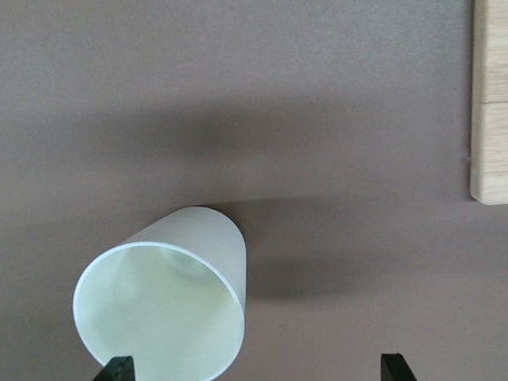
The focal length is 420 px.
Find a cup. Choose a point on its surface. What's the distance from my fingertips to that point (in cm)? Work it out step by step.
Where the fingertips would meet: at (257, 361), depth ≈ 16.4 cm
Cup: at (159, 299), depth ≈ 23.8 cm
Forward = object depth - fingertip depth = 23.8 - 16.4 = 7.4 cm
Right of the fingertips ≈ -6.1 cm
Down from the fingertips ≈ -0.8 cm
Distance = sqrt(forward^2 + right^2 + down^2) = sqrt(7.4^2 + (-6.1)^2 + (-0.8)^2) = 9.6 cm
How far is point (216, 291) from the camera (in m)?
0.253
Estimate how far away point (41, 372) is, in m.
0.294
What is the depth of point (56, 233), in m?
0.261
